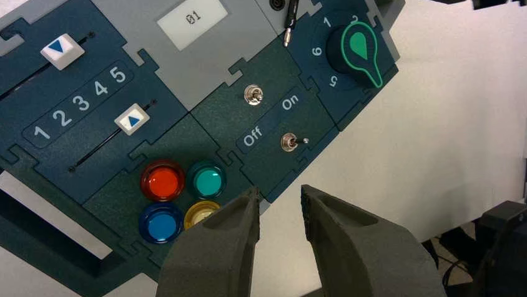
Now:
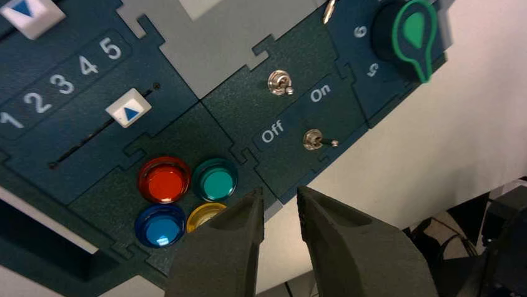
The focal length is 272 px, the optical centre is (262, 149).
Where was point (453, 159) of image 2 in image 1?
[442, 181]
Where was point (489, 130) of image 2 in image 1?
[472, 155]
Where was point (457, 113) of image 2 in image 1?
[439, 138]
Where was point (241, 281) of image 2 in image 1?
on the gripper
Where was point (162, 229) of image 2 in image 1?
moved
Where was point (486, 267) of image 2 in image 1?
[489, 285]
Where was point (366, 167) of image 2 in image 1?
[361, 184]
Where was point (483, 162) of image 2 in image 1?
[471, 185]
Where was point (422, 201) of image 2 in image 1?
[418, 222]
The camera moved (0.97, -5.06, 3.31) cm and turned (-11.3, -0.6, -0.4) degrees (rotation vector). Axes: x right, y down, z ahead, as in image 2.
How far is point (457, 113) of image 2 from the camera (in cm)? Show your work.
Match in image 1: (439, 138)
Lens distortion: small
With the camera's turn undone = (439, 138) rotated by (11.3, 0.6, 0.4) degrees = (448, 84)
Parallax in y = 84 - 113 = -29 px
Pixels from centre = 84 - 149 = -65 px
Depth = (focal length × move down - pixels from centre × move ahead) / parallax = (272 × (-5.06) - (-65) × 3.31) / (-29) = (-1376.32 - (-215.15)) / (-29) = -1161.17 / (-29) = 40.0 cm
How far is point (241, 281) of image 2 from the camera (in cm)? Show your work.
Match in image 1: it moves with the camera, so can't triangulate
Depth ≈ 6.9 cm
